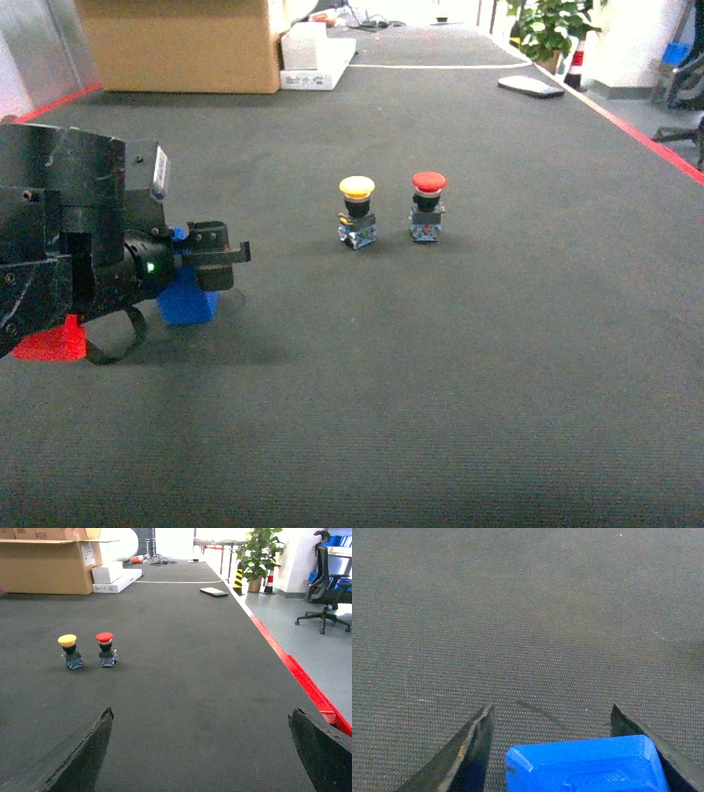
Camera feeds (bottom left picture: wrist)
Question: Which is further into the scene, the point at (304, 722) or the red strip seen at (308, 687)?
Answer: The red strip seen at (308, 687)

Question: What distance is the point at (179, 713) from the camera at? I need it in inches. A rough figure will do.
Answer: 16in

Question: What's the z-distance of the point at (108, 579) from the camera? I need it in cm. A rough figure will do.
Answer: 116cm

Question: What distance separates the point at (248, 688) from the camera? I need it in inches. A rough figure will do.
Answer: 19in

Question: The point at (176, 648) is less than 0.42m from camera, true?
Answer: No

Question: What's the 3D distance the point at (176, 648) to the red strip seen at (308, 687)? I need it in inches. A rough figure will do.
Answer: 14in

